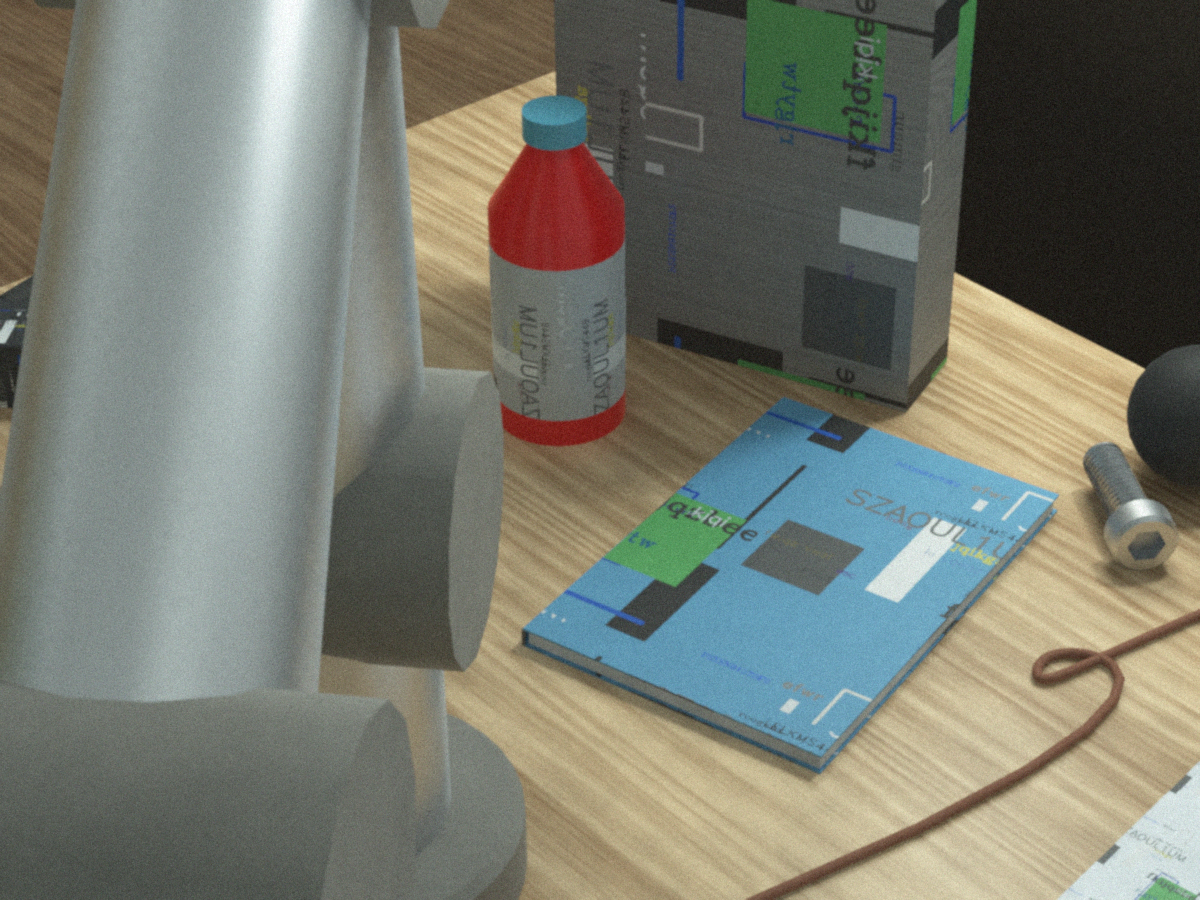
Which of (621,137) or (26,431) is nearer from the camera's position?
(26,431)

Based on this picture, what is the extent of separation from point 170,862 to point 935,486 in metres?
0.706

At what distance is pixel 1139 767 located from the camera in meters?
1.018

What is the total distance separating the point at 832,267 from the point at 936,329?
0.069m

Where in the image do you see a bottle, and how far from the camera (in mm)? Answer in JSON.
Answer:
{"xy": [557, 284], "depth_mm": 1161}

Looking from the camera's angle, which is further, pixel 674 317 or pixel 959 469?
pixel 674 317

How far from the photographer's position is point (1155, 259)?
1.517 m

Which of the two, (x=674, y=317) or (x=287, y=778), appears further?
(x=674, y=317)

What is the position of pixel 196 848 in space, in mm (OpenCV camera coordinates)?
(-82, 81, 508)

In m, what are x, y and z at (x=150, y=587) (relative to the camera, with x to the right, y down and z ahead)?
(-0.100, 0.031, 0.553)

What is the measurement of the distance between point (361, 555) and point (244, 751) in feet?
0.978

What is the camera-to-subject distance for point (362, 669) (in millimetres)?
867

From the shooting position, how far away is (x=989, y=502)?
3.788 ft

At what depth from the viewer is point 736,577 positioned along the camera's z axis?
110.9 centimetres

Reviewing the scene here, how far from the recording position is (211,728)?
0.530 metres

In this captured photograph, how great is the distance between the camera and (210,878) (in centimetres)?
50.4

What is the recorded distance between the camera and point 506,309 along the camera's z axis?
1181mm

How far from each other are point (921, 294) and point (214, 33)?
0.626 metres
